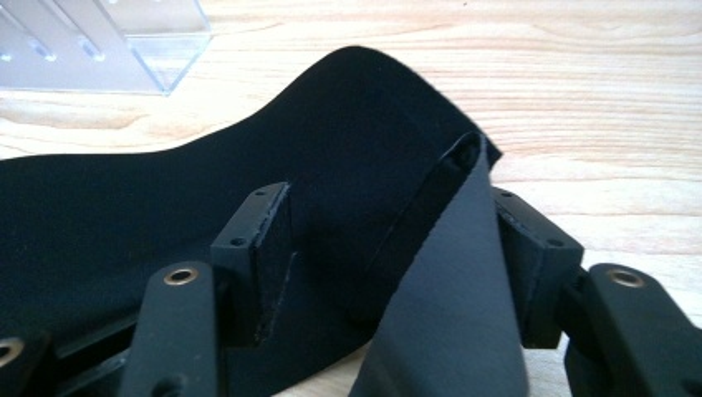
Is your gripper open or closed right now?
My gripper is open, with its two jaws spread well apart.
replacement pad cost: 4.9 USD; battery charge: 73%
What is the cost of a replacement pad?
A replacement pad costs 4.9 USD.
How far is the spot located at x=98, y=40 from where the picture was taken? Tell me briefly.
7.4 in, roughly.
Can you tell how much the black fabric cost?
No, I can't tell from the photo what the black fabric cost.
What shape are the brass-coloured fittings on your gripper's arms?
Round, like rings
